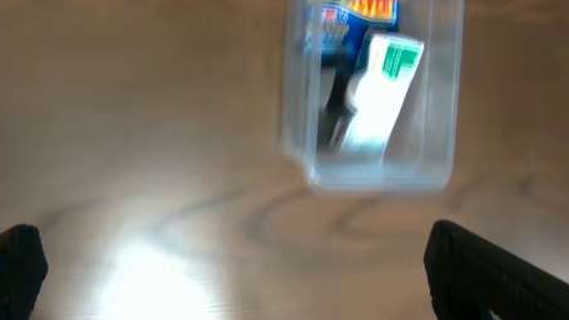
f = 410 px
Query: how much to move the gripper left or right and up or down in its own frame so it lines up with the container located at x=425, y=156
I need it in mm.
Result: Right by 181 mm and down by 133 mm.
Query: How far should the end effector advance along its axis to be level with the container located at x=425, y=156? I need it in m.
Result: Roughly 0.234 m.
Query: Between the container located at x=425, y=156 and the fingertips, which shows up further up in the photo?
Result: The container located at x=425, y=156.
